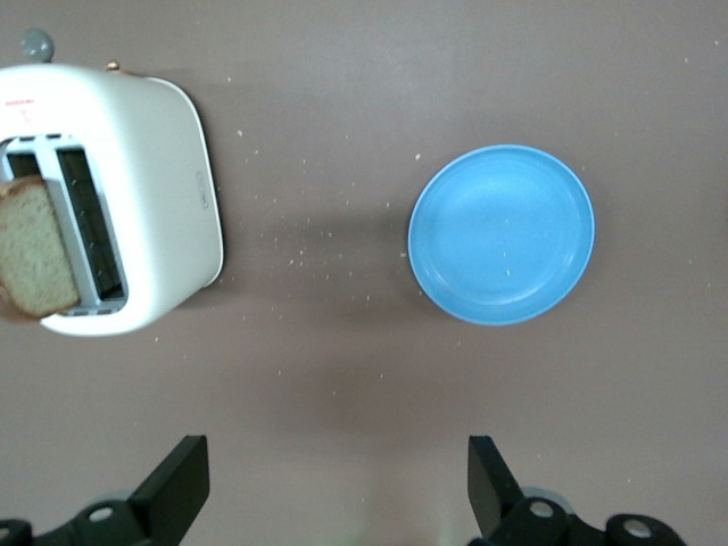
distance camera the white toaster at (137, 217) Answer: I'd say 35.7 cm.
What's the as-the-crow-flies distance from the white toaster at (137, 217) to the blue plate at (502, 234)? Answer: Somewhere around 36.5 cm.
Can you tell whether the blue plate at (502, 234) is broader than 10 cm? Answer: Yes
